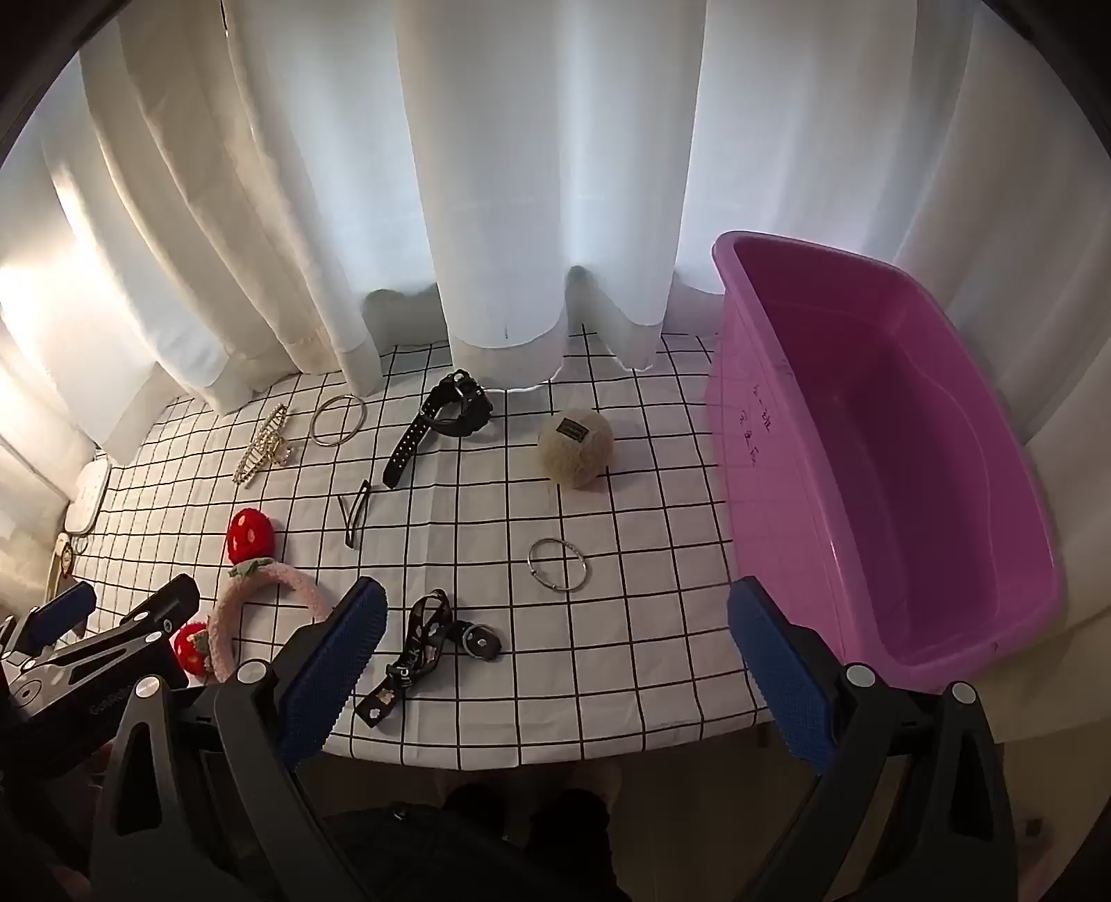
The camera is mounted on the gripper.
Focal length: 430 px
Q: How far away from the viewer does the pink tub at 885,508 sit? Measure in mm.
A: Around 370 mm.
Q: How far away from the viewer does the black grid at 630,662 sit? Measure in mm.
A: Around 319 mm.
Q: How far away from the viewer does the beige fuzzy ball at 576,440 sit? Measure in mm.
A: Around 375 mm.
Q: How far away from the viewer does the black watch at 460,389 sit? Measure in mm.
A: Around 397 mm.
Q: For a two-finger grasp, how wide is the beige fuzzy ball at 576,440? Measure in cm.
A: That'd be about 6.7 cm.
